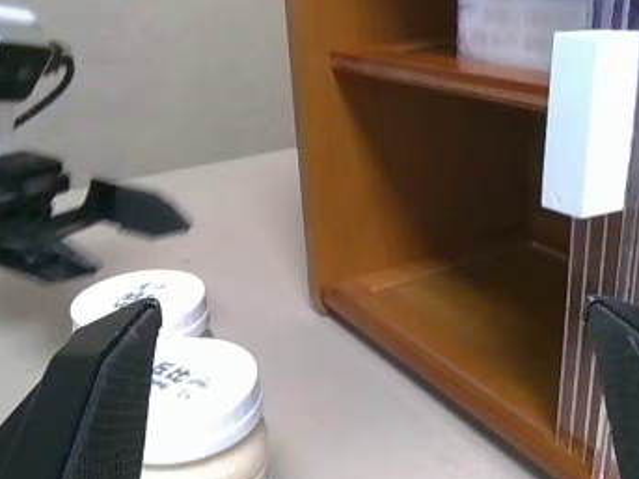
What's nearer the camera in this picture, the surface at 8,198 or the surface at 187,375?
In the depth comparison of the surface at 8,198 and the surface at 187,375, the closer one is the surface at 187,375.
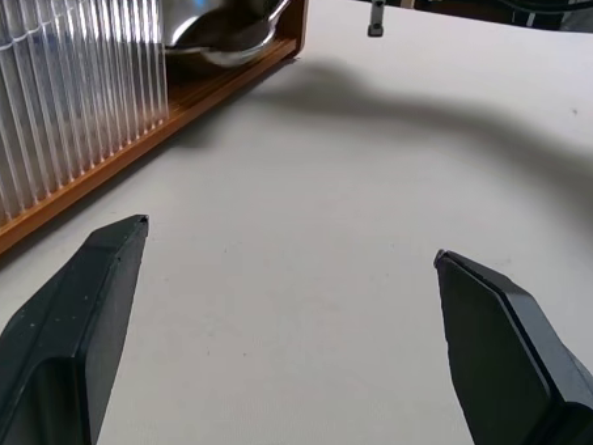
What's nearer the camera in this picture, the surface at 355,210 or the surface at 185,267?
In the depth comparison of the surface at 355,210 and the surface at 185,267, the closer one is the surface at 185,267.
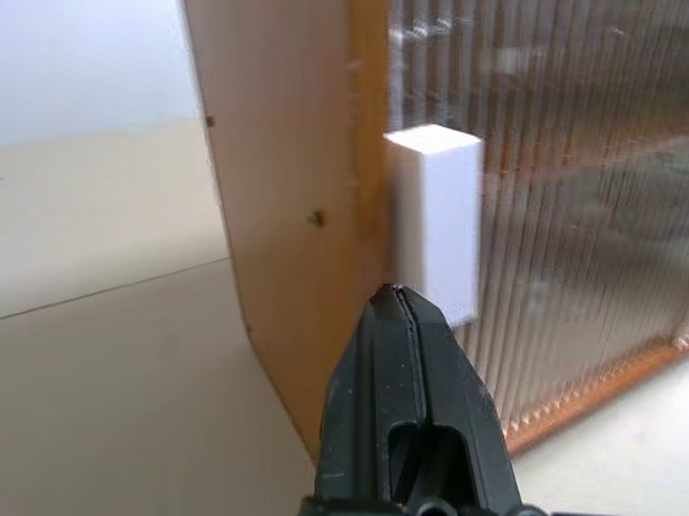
What's nearer the camera in this picture, the surface at 590,149 or the surface at 646,399?
In the depth comparison of the surface at 590,149 and the surface at 646,399, the closer one is the surface at 590,149.
